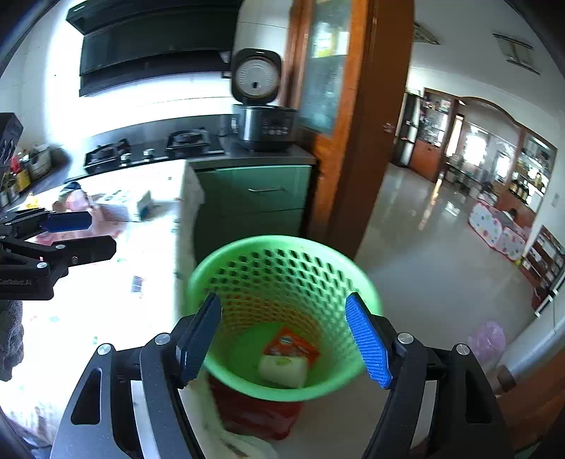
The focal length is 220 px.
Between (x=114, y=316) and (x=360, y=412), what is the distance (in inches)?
39.82

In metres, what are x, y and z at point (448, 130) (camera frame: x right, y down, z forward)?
(3.625, -2.374, 3.208)

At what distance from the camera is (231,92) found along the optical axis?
32.74 inches

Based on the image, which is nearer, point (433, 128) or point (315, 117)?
point (315, 117)

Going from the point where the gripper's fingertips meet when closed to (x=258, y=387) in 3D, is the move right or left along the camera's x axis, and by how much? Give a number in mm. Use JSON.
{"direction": "left", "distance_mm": 24}

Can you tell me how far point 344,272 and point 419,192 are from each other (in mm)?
3611

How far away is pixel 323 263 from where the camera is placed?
0.37 m

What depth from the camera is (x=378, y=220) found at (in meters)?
2.08

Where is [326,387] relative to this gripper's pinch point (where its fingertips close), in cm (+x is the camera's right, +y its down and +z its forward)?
(4.6, 11.5, 5.5)

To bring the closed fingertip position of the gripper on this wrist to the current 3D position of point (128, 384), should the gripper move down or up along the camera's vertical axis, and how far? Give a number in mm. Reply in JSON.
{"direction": "down", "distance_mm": 17}

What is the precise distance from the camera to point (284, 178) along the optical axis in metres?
0.86

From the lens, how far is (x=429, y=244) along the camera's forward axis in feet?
6.04

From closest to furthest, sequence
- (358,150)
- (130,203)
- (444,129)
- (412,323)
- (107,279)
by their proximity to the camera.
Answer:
(107,279), (130,203), (358,150), (412,323), (444,129)

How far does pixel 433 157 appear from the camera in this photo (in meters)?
3.55

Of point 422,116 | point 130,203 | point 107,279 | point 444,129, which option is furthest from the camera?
point 422,116

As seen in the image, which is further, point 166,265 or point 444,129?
point 444,129

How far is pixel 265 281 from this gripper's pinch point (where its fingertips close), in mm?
287

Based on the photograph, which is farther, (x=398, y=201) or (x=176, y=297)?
(x=398, y=201)

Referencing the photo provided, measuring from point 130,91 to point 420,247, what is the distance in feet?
8.32

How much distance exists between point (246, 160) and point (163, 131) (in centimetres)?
63.9

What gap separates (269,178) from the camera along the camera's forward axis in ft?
2.75

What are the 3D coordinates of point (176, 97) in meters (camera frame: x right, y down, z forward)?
(-0.568, -0.772, 0.892)

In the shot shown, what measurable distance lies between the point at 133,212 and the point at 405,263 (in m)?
1.80

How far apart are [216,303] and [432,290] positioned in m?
1.76

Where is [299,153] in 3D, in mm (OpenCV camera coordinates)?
(77, -372, 878)

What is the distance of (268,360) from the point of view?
1.154 ft

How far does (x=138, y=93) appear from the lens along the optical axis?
30.64 inches
